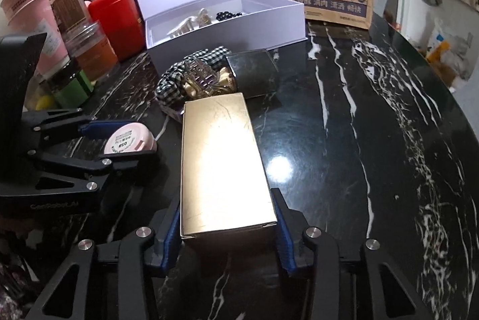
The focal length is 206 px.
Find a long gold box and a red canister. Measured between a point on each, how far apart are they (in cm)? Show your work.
Long gold box: at (219, 150), depth ≈ 11.5 cm
Red canister: at (116, 19), depth ≈ 30.9 cm
Offset across the image ≈ 31.9 cm
Depth offset = 30.9 − 11.5 = 19.4 cm
Distance = √(offset across the image² + depth offset²) = √(31.9² + 19.4²) = 37.3 cm
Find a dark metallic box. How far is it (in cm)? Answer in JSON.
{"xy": [254, 73], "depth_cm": 17.3}
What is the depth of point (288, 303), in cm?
8.3
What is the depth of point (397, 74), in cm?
18.7
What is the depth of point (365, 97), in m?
0.172
